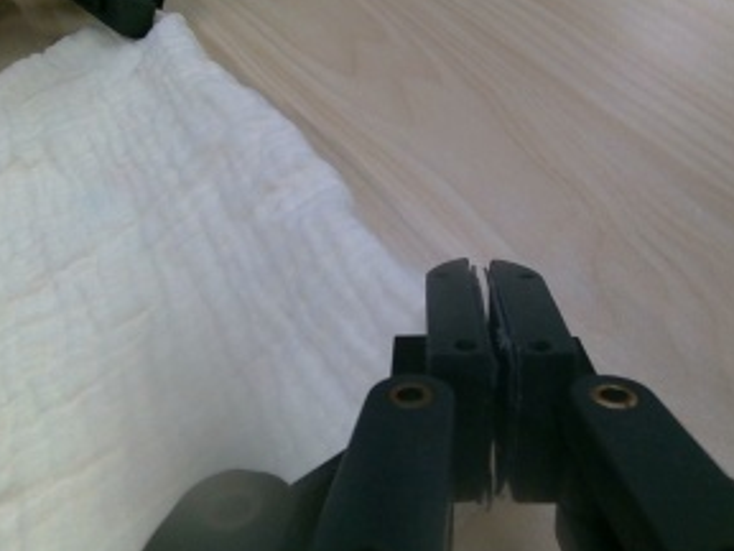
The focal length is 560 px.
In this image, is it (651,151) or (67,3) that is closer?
(651,151)

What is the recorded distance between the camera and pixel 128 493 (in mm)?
152

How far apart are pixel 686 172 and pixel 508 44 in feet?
0.292

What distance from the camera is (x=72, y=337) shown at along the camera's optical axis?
0.610ft

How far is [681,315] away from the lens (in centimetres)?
13.6

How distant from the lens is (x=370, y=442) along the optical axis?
6.2 centimetres

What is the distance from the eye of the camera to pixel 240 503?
0.059 m

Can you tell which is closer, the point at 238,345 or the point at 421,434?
the point at 421,434

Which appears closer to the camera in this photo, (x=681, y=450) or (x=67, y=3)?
(x=681, y=450)

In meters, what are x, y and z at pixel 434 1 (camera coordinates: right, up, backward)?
(0.030, 0.119, -0.238)

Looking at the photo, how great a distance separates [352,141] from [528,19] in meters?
0.090

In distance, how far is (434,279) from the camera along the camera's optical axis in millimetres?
97

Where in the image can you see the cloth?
(126, 258)

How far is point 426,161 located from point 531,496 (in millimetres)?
131

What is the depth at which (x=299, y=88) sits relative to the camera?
8.96 inches

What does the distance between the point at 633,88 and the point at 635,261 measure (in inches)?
2.87

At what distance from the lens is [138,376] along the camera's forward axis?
171mm

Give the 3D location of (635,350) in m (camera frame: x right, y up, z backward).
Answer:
(0.069, -0.019, -0.135)
